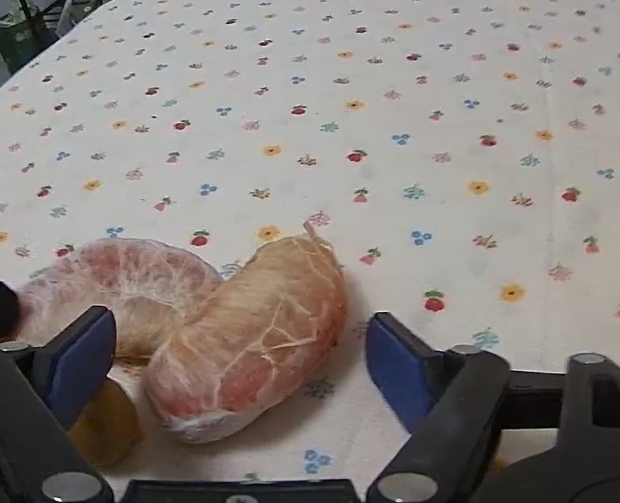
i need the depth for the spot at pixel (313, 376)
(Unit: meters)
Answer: Approx. 0.168 meters.
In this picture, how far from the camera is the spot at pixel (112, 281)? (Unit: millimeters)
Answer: Approx. 181 millimeters.
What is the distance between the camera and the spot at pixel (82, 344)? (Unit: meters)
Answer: Approx. 0.111 meters.
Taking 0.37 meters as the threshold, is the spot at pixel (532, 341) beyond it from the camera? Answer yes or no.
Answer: No.
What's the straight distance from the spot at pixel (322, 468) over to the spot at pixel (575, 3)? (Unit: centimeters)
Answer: Approx. 32.0 centimeters.
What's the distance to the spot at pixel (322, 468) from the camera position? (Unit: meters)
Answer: Approx. 0.147 meters.
